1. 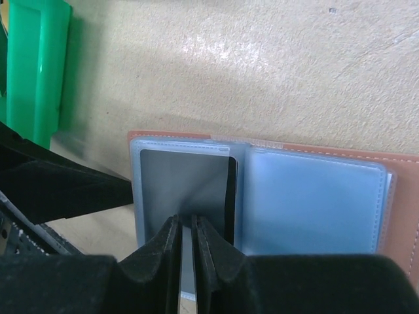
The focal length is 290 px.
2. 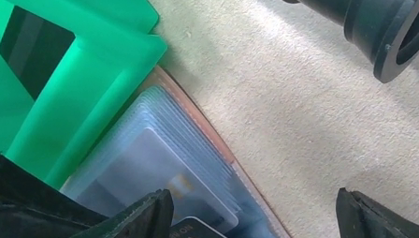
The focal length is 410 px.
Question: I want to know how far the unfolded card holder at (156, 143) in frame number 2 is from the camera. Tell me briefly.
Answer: 6.7 inches from the camera.

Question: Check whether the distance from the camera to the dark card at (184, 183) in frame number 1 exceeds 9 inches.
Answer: no

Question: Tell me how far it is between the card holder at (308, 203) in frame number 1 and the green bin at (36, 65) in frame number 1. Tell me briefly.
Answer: roughly 7.1 inches

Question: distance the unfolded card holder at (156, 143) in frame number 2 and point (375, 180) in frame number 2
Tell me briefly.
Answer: Roughly 3.4 inches in a straight line.

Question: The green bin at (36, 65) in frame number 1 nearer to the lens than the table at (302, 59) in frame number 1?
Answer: no

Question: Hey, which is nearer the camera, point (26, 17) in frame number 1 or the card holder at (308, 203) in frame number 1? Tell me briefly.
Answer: the card holder at (308, 203) in frame number 1

